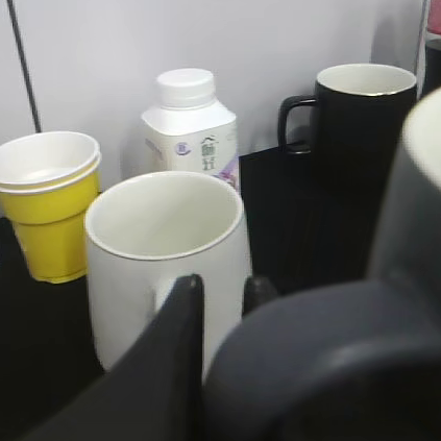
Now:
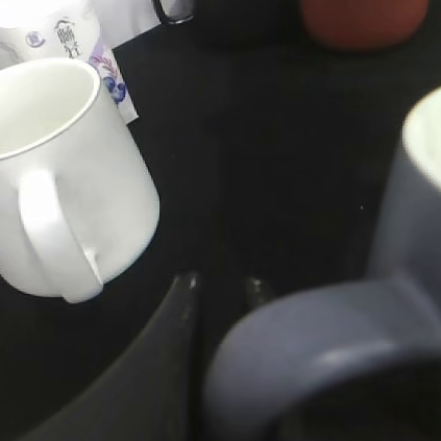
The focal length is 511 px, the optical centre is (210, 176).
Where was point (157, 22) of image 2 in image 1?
[273, 146]
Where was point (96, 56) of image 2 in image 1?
[225, 172]
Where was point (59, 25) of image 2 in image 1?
[206, 141]
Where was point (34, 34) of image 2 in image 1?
[183, 145]
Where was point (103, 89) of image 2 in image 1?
[244, 215]
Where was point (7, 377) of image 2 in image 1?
out of view
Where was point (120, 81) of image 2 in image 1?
hidden
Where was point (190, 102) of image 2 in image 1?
[295, 232]
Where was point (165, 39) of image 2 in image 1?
[278, 164]
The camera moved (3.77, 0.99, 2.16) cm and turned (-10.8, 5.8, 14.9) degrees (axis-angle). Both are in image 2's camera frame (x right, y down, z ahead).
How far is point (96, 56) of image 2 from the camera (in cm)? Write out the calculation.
Match in image 1: (225, 172)
Lens distortion: small
Without the rotation = (225, 172) rotated by (10.8, -5.8, -14.9) degrees = (159, 78)
Shift in x = 159 - 96 = 63 px
Pixels from centre = 159 - 210 = -51 px
Depth = (focal length * move right - pixels from centre * move ahead) / shift = (511 * 3.77 - (-51) * 2.16) / 63 = (1926.47 - (-110.16)) / 63 = 2036.63 / 63 = 32.3 cm
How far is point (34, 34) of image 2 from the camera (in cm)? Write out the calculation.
Match in image 1: (183, 145)
Lens distortion: small
Without the rotation = (183, 145) rotated by (10.8, -5.8, -14.9) degrees = (109, 61)
Shift in x = 109 - 34 = 75 px
Pixels from centre = 109 - 210 = -101 px
Depth = (focal length * move right - pixels from centre * move ahead) / shift = (511 * 3.77 - (-101) * 2.16) / 75 = (1926.47 - (-218.16)) / 75 = 2144.63 / 75 = 28.6 cm
